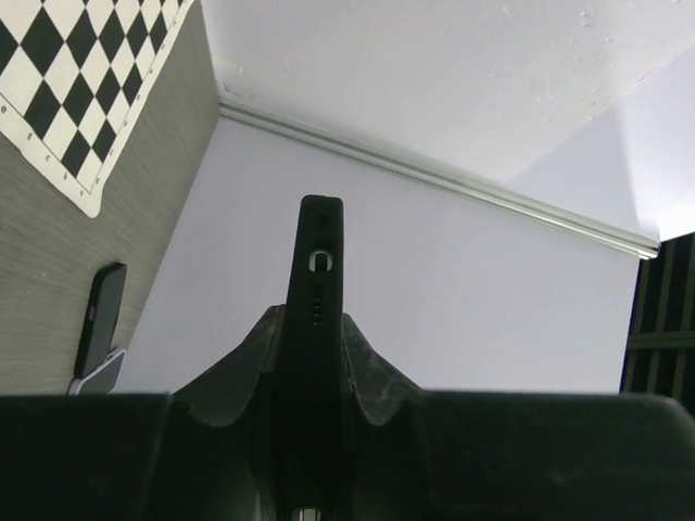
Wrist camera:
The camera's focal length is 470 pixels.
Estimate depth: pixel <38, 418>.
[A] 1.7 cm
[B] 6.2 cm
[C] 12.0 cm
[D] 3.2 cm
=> [D] 3.2 cm
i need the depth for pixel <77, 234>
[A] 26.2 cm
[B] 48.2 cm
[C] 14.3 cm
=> [B] 48.2 cm
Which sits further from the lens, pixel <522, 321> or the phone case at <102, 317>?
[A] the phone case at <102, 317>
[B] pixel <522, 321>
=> [B] pixel <522, 321>
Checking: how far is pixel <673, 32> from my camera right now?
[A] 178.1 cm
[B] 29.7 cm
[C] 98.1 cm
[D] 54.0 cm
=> [D] 54.0 cm
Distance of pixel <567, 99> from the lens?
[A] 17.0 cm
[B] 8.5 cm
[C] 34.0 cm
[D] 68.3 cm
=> [D] 68.3 cm
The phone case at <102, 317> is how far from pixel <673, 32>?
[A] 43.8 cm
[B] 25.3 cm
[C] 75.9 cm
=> [C] 75.9 cm
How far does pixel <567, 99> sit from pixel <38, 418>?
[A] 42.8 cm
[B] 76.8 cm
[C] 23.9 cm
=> [B] 76.8 cm
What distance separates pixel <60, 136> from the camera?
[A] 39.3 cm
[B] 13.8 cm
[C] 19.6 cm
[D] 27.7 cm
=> [A] 39.3 cm
